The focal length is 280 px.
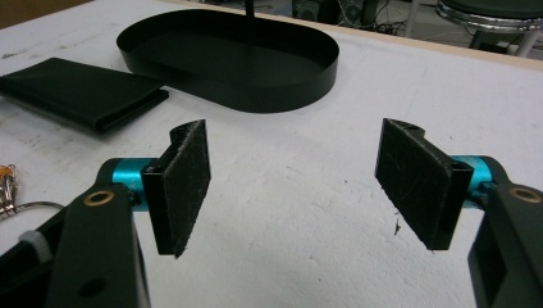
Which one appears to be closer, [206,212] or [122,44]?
[206,212]

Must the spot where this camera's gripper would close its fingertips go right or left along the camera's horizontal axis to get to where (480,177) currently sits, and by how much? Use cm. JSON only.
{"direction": "right", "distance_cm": 5.1}

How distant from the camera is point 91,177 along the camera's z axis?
8.86 inches

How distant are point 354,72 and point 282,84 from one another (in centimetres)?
8.7

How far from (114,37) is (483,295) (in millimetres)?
528

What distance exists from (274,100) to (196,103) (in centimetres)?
8.7

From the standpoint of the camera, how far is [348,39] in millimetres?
390

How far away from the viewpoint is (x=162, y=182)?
0.235 ft

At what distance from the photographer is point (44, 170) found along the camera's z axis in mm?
233

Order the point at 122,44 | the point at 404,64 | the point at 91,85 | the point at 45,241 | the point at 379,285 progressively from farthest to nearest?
the point at 122,44 > the point at 404,64 > the point at 91,85 > the point at 379,285 > the point at 45,241

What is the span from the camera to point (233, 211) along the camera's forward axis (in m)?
0.195

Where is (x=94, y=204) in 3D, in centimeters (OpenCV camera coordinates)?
(-4.2, 1.2, 6.6)

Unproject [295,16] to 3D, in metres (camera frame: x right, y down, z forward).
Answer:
(0.138, -0.792, 1.601)

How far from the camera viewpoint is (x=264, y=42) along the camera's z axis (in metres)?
0.386

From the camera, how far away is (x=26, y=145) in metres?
0.259

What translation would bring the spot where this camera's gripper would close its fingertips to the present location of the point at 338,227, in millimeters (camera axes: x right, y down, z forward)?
(35, 42, 69)

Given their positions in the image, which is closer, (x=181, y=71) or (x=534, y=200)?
(x=534, y=200)

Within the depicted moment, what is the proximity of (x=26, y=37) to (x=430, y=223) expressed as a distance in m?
0.632

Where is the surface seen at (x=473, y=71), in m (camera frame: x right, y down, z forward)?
(0.229, -0.093, 0.314)

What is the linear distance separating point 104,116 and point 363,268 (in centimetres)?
24.9

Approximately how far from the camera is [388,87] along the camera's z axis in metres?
0.297

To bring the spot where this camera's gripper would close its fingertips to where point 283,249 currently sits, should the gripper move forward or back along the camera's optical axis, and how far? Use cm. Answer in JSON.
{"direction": "forward", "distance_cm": 6.0}

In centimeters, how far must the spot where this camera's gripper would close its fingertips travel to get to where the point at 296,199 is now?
9.1

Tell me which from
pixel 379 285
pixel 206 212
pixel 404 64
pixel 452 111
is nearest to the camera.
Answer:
pixel 379 285

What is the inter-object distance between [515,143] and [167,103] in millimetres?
323

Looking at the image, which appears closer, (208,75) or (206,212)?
(206,212)

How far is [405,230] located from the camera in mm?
177
